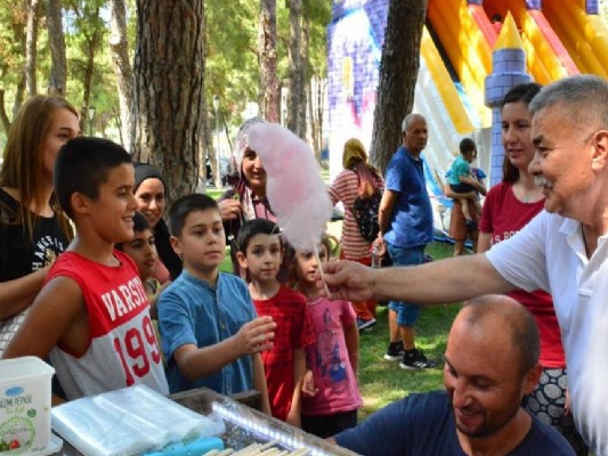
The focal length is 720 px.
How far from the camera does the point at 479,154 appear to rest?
40.3 ft

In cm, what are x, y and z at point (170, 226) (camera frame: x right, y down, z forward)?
(-57, -1, 311)

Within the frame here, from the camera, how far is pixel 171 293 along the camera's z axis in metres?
2.75

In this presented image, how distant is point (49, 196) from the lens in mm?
2638

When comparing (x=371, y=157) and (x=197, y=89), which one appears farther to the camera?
(x=371, y=157)

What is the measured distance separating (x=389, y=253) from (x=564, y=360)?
11.1 feet

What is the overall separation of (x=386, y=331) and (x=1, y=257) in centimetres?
492

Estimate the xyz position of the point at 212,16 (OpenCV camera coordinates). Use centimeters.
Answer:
(-284, -661, 2251)

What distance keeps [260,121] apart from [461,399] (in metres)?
1.29

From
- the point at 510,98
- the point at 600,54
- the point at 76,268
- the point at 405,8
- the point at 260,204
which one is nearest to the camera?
the point at 76,268

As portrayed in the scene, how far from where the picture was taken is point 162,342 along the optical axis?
2.67 m

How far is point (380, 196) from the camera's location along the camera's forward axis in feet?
19.4

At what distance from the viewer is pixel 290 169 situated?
228cm

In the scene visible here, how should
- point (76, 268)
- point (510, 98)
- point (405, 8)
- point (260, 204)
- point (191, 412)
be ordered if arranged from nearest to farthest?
point (191, 412) → point (76, 268) → point (510, 98) → point (260, 204) → point (405, 8)

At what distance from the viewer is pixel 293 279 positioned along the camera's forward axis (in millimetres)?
3507

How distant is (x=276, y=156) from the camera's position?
2.28 metres

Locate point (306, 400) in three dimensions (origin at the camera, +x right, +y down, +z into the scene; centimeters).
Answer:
(1, 78, 323)

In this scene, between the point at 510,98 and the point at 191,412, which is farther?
the point at 510,98

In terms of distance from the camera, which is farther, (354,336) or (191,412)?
(354,336)

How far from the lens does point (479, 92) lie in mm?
12863

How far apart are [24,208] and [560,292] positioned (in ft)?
5.80

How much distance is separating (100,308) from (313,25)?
88.5 feet

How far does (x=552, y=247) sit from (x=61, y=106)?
1.77 meters
